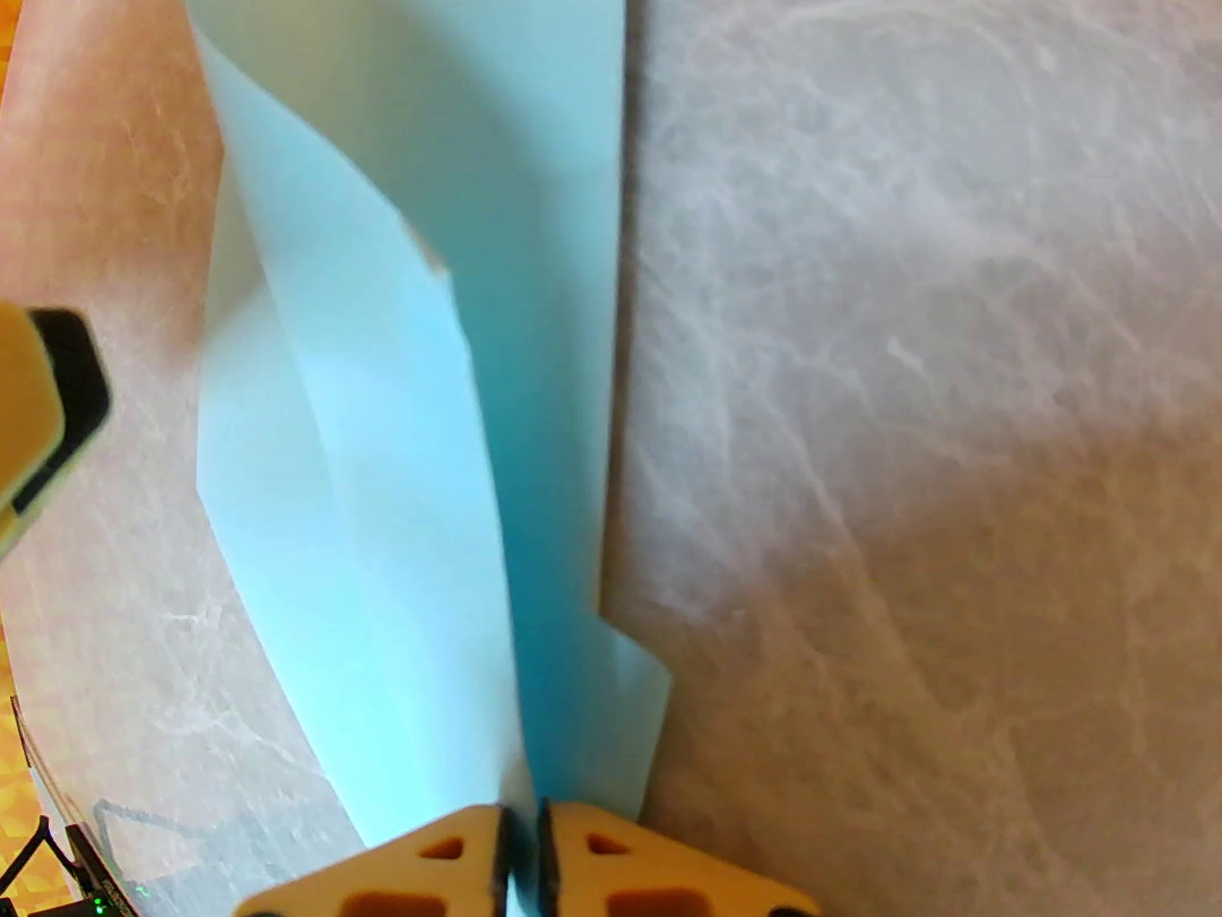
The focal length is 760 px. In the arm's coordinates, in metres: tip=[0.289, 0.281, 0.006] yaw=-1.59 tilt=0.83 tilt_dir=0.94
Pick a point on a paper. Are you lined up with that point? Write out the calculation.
Paper: pixel (415, 85)
Where the gripper would land, going straight down: (547, 792)
Gap right in the image: about -0.015 m
Gap up in the image: about 0.095 m
Image right, in the arm's axes = (cos(yaw), sin(yaw)) = (cos(-1.59), sin(-1.59)) = (-0.019, -1.000)
Image up, in the arm's axes = (-sin(yaw), cos(yaw)) = (1.000, -0.019)
Move = gap right * image right + gap up * image up = -0.015 * (-0.019, -1.000) + 0.095 * (1.000, -0.019) = (0.095, 0.013) m
New position = tip + move = (0.289, 0.281) + (0.095, 0.013) = (0.384, 0.294) m
Distance to move = sqrt(0.095^2 + 0.013^2) = 0.096 m
Lined up (within 0.02 m)? 0.096 >= 0.02, so no
